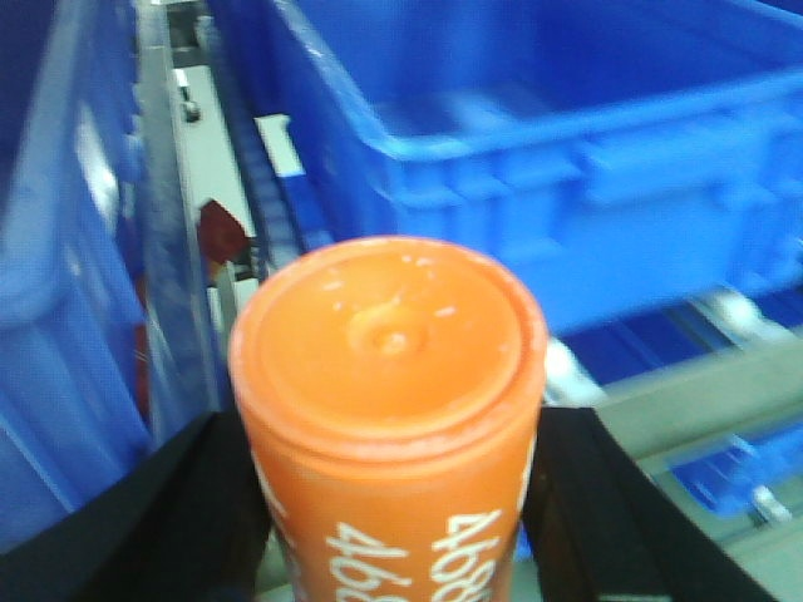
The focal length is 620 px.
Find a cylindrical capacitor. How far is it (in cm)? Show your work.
Pixel: (390, 364)
Edge pixels: (242, 419), (538, 419)
Span in pixels = 538 - 242 = 296 px
Physical span ≈ 4.1 cm
Distance from the camera = focal length · physical span / span in pixels = 620 · 4.1 / 296 = 8.6 cm
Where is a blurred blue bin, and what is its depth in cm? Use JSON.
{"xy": [565, 139], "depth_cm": 32.7}
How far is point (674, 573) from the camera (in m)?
0.07
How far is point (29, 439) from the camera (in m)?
0.25
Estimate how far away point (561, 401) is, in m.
0.42
